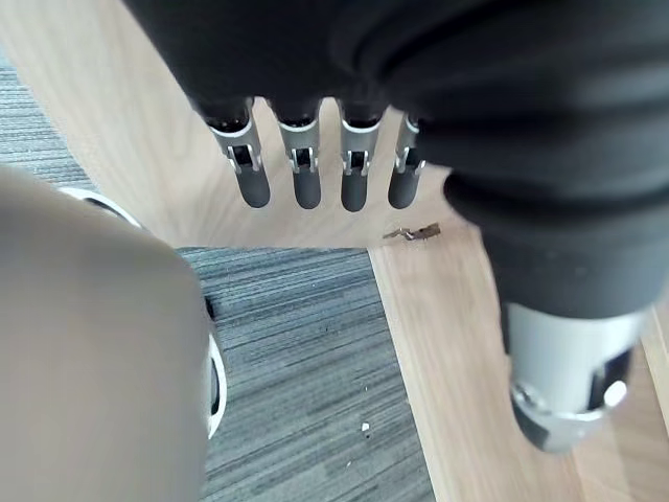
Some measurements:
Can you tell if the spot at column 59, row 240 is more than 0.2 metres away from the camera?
no
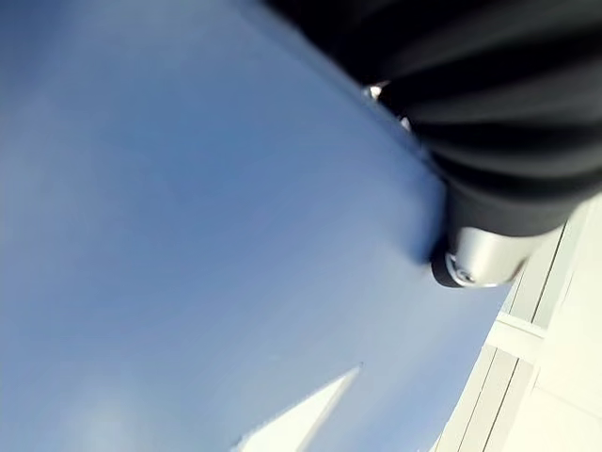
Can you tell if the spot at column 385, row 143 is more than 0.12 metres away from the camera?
no
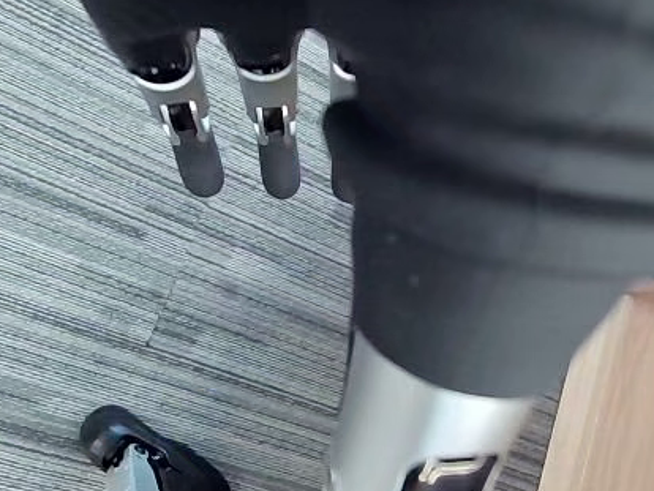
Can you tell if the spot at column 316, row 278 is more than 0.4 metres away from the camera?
yes
